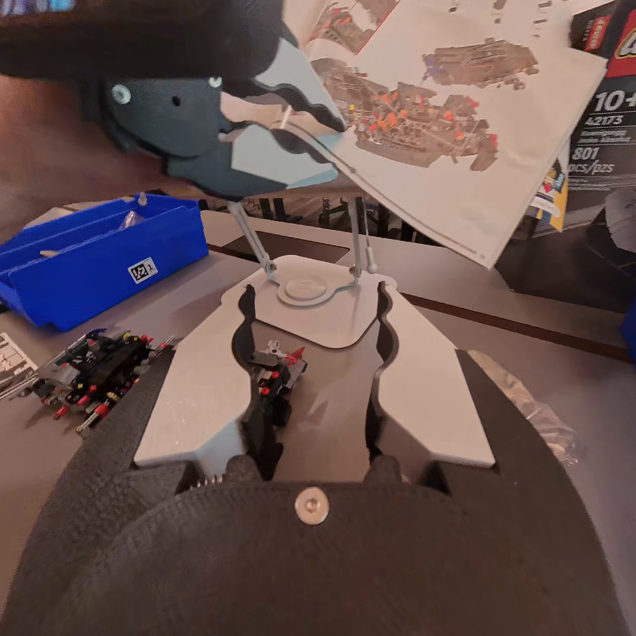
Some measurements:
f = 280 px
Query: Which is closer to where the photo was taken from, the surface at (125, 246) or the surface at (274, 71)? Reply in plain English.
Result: Going with the surface at (274, 71).
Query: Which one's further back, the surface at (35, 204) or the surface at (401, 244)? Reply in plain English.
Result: The surface at (401, 244).
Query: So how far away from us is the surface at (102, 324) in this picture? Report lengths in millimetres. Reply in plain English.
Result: I'd say 399mm.
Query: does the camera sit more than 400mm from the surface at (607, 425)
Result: no
